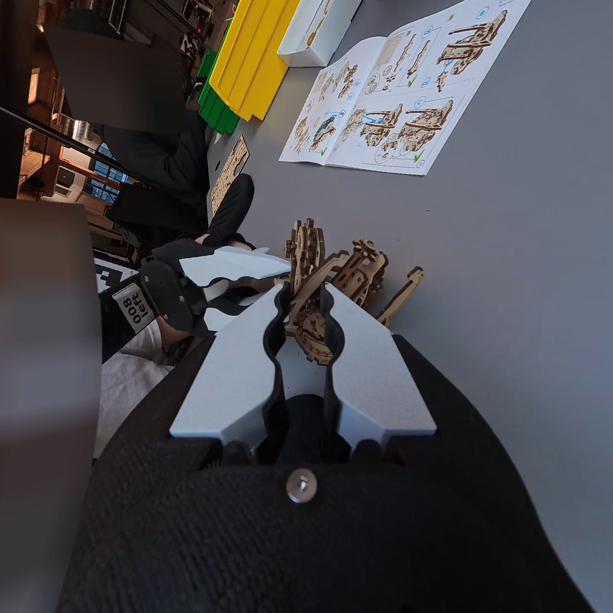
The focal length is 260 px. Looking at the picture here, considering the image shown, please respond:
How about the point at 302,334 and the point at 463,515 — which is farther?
the point at 302,334

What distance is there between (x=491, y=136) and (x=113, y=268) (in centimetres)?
113.3

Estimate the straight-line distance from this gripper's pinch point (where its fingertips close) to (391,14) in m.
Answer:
0.347

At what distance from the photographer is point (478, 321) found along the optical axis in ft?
0.466

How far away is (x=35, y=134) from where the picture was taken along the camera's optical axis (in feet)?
16.219

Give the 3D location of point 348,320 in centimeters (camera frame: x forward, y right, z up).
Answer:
(10.2, 1.7, -0.6)

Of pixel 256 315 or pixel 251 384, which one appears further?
pixel 256 315

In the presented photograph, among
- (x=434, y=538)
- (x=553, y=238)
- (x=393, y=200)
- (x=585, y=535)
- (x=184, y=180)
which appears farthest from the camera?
(x=184, y=180)

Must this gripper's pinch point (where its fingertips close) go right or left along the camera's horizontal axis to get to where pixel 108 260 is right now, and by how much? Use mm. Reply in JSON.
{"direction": "left", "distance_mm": 726}

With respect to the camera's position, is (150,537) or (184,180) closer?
(150,537)

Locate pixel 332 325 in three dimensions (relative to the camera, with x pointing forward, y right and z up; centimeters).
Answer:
(10.2, 1.0, -0.8)

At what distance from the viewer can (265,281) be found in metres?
0.332

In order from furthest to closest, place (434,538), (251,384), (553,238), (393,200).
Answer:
(393,200) > (553,238) > (251,384) > (434,538)

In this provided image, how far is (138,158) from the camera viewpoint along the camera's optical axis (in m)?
0.979

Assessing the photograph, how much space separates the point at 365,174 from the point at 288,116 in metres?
0.296

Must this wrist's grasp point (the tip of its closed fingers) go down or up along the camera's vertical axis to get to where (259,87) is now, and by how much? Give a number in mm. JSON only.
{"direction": "up", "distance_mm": 419}

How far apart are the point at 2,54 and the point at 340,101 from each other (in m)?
6.142

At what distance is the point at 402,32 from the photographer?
255mm

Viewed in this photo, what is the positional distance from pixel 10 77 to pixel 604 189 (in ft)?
21.231

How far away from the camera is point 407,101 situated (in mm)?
228

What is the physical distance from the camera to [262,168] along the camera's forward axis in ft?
1.572

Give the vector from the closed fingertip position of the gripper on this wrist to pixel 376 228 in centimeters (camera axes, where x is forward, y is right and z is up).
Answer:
(6.5, 6.1, 5.3)

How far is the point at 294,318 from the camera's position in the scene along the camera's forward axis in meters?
0.153

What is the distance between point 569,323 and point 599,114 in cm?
10.5

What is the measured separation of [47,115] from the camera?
4.932 meters

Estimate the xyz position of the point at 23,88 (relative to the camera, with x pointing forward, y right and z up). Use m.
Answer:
(3.894, -4.286, 3.295)

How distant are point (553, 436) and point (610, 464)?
0.016 m
